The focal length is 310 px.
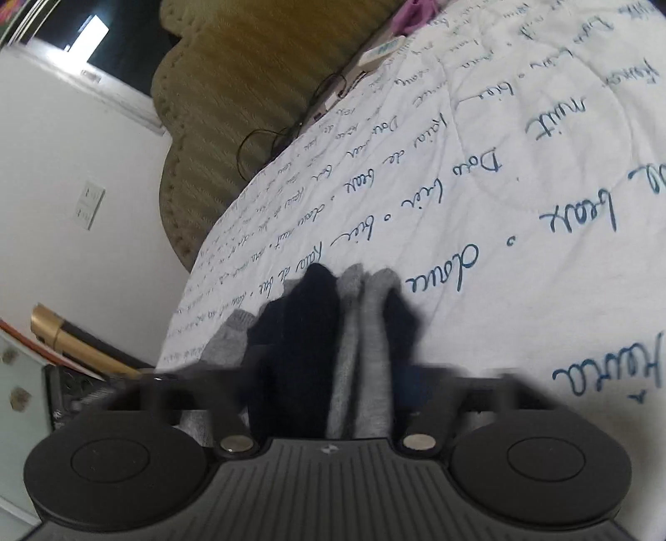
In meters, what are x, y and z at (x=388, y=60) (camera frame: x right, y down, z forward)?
(0.092, -0.344, 0.395)

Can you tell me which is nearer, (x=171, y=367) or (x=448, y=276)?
(x=448, y=276)

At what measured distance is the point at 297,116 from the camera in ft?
3.188

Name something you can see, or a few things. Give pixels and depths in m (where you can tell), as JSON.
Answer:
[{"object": "bedspread", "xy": [520, 187], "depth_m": 0.124}, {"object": "black cable", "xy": [241, 148]}, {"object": "olive quilted headboard", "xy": [233, 104], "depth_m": 0.888}, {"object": "gold tube", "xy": [75, 341], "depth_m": 0.836}]

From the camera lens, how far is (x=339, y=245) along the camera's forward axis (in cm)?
24.6

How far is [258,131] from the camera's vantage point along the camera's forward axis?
3.119 feet

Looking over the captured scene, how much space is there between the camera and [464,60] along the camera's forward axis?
216 mm

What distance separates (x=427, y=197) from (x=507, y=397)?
0.141 metres

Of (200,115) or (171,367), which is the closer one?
(171,367)

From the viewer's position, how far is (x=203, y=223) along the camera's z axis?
100.9 centimetres

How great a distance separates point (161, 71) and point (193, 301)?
80.8 cm

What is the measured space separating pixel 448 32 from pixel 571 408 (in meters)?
0.414

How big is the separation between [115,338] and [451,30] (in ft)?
4.594

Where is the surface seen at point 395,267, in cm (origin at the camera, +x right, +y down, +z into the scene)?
(3.8, -0.7, 17.8)

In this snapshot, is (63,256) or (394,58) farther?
(63,256)

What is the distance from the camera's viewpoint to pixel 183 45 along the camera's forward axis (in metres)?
0.747

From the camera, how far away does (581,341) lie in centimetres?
7.6

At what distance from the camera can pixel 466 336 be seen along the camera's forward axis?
118mm
